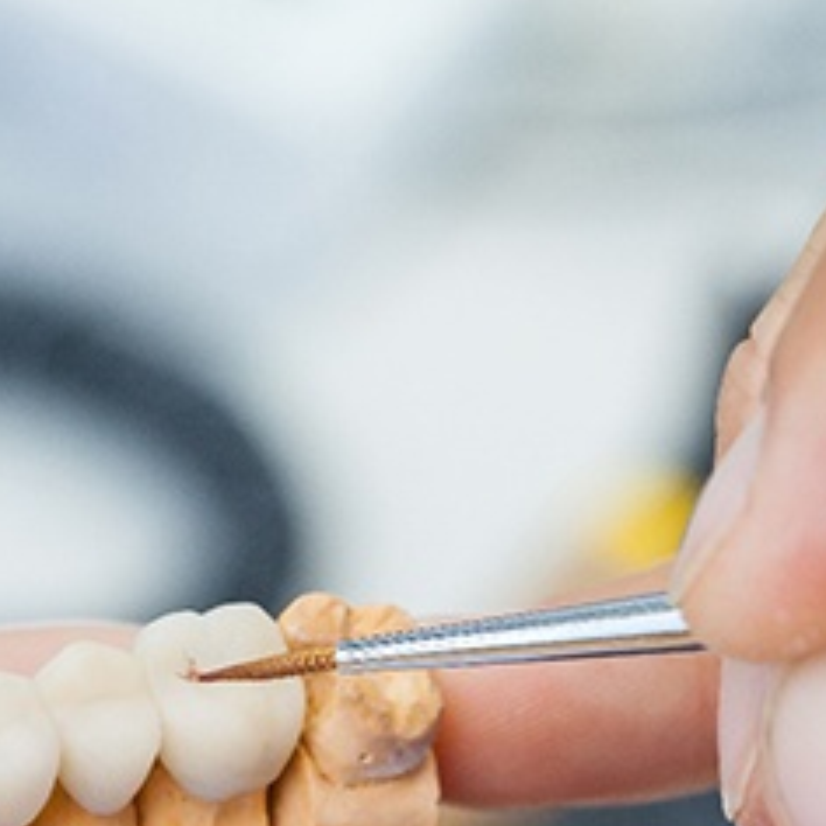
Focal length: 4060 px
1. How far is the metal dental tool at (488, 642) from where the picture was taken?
Around 26.2 cm.
